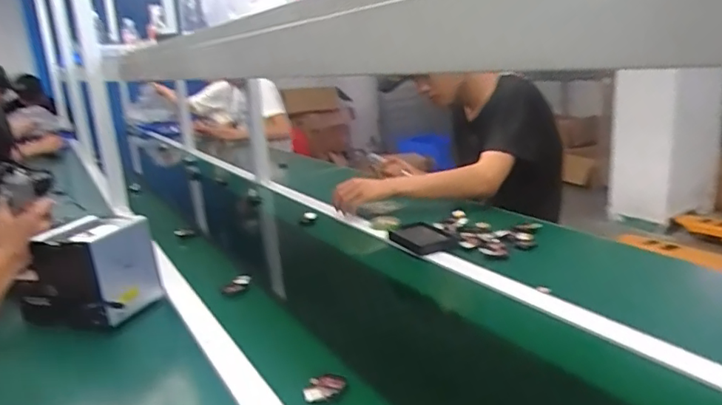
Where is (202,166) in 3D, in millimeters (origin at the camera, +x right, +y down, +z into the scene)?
(-818, -185, 2794)

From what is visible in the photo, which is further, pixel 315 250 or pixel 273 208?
pixel 273 208

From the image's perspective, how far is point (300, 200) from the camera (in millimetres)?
1612

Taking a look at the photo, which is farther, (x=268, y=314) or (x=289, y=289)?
(x=289, y=289)

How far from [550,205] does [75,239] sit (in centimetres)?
112.7

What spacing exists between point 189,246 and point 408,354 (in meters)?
0.732

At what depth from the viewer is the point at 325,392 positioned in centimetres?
63.9

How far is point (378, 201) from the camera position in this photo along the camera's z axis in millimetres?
1352

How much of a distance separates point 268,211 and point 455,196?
0.566 meters

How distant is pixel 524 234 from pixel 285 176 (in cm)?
126.5

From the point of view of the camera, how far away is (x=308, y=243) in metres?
1.434

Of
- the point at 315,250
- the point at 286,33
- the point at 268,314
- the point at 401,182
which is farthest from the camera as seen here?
the point at 315,250

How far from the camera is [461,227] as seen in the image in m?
1.165

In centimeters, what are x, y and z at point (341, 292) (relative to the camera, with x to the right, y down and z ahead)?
(-5.5, 25.3, 152.4)

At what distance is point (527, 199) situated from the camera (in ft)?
4.705

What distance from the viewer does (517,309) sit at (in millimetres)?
830

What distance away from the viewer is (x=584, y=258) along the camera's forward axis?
3.286 ft

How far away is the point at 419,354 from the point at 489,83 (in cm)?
82.2

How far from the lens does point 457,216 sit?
1217mm

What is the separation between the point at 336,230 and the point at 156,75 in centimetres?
60.4

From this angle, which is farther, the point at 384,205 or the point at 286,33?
the point at 384,205

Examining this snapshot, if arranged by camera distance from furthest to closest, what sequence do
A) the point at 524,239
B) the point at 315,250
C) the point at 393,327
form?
the point at 393,327, the point at 315,250, the point at 524,239

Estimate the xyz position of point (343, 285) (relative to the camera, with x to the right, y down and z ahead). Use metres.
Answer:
(-0.048, 0.230, 1.497)
